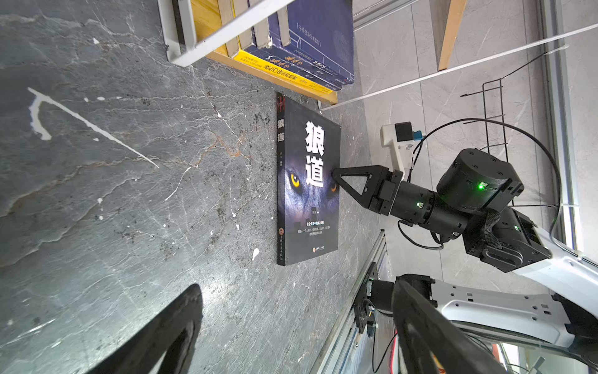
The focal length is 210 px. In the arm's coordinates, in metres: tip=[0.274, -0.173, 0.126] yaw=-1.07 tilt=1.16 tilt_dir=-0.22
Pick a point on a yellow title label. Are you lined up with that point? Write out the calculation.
Yellow title label: pixel (244, 56)
Where the gripper would land if lowered straight down: (173, 278)
Gap right in the image ≈ 0.005 m
Gap up in the image ≈ 0.166 m
Image right, in the arm's axes = (cos(yaw), sin(yaw)) = (cos(-1.07), sin(-1.07)) = (0.480, -0.877)
Image up, in the arm's axes = (-sin(yaw), cos(yaw)) = (0.877, 0.480)
Move = gap right · image right + gap up · image up = 0.005 · (0.480, -0.877) + 0.166 · (0.877, 0.480) = (0.148, 0.075) m
Target = tip + move = (0.274, -0.173) + (0.148, 0.075) = (0.422, -0.098) m
Distance to move = √(0.148² + 0.075²) = 0.166 m
Lined up (within 0.02 m)? 0.166 ≥ 0.02, so no
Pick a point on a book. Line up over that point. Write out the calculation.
Book: pixel (308, 135)
Where the gripper would land if lowered straight down: (173, 278)
Gap right in the image ≈ 0.159 m
Gap up in the image ≈ 0.172 m
Image right, in the arm's axes = (cos(yaw), sin(yaw)) = (cos(-1.07), sin(-1.07)) = (0.480, -0.877)
Image up, in the arm's axes = (-sin(yaw), cos(yaw)) = (0.877, 0.480)
Move = gap right · image right + gap up · image up = 0.159 · (0.480, -0.877) + 0.172 · (0.877, 0.480) = (0.227, -0.057) m
Target = tip + move = (0.274, -0.173) + (0.227, -0.057) = (0.501, -0.230) m
Distance to move = √(0.227² + (-0.057)²) = 0.234 m
Lined up to begin with (within 0.02 m)? 0.234 ≥ 0.02, so no
